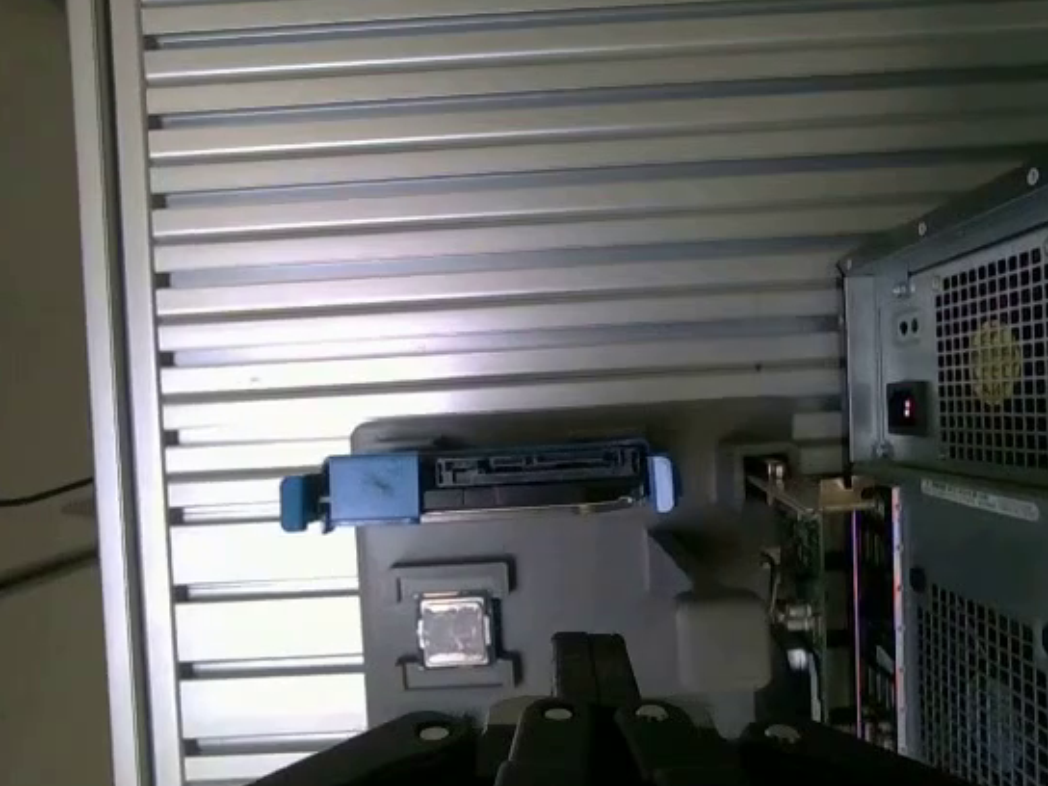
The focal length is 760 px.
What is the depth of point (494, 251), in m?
0.378
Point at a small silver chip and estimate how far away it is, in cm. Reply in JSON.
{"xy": [453, 625], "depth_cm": 36.2}
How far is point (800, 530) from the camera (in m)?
0.311
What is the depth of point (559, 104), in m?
0.376
